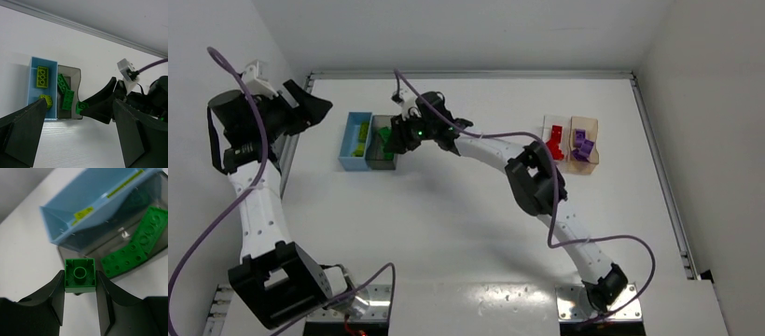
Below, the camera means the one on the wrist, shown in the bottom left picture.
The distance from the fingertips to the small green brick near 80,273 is 3 mm.
